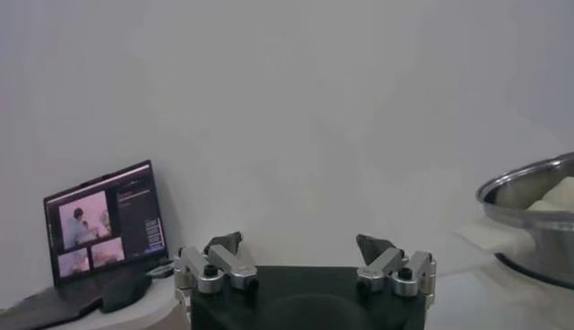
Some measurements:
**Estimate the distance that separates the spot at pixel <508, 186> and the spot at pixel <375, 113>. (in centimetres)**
Approx. 30cm.

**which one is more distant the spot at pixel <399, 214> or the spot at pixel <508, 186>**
The spot at pixel <399, 214>.

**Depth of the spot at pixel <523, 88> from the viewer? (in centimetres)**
Approx. 59cm.

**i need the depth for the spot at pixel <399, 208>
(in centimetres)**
Approx. 65cm.

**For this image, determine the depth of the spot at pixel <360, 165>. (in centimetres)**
Approx. 67cm.

